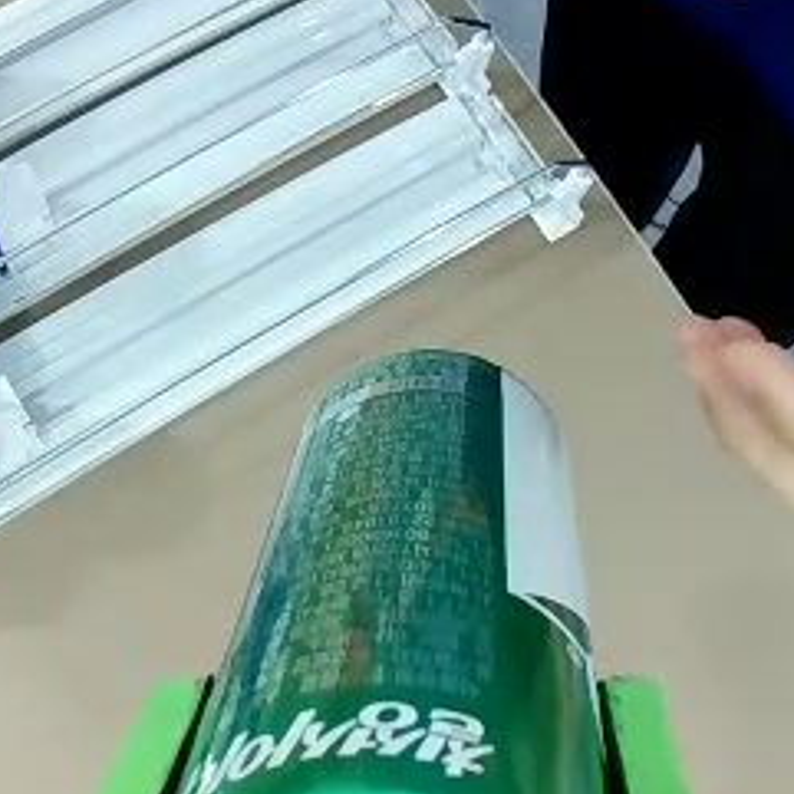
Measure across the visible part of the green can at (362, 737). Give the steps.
Real size ~ 4.1 cm
Edge pixels: (194, 743), (596, 729)
Size in pixels = sqrt((596 - 194)**2 + (743 - 729)**2) = 402 px
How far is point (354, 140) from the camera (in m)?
0.523
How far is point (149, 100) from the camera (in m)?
0.514
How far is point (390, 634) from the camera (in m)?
0.120
